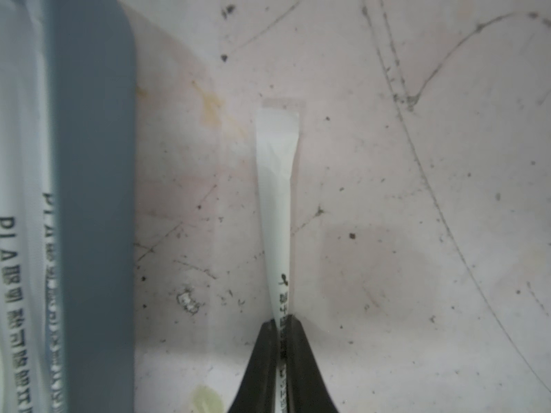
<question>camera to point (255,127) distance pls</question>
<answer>About 8.5 cm.</answer>
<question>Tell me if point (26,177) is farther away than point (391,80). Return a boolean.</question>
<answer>false</answer>
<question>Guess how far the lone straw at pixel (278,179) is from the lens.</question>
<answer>Close to 8.8 cm.</answer>
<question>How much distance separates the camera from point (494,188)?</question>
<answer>It's 9.5 cm away.</answer>
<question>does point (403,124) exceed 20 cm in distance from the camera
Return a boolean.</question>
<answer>false</answer>
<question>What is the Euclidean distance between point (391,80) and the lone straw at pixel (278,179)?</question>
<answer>It's about 5.4 cm.</answer>
